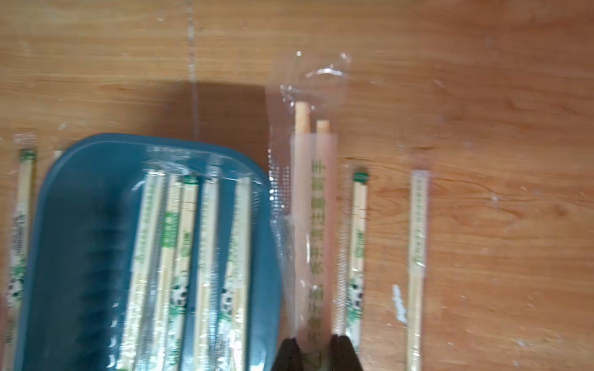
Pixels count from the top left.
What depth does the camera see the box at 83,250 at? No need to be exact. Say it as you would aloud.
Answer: Twenty-three centimetres
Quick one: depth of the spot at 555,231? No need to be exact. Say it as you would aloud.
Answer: Twenty centimetres
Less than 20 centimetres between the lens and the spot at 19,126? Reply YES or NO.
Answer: NO
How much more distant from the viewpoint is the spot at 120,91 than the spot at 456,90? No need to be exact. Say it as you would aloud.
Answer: Five centimetres
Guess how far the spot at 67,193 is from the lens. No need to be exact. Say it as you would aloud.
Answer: Twenty-one centimetres
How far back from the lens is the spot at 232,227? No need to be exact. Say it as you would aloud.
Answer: Twenty-four centimetres
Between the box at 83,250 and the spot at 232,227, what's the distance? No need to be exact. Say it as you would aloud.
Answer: Eleven centimetres
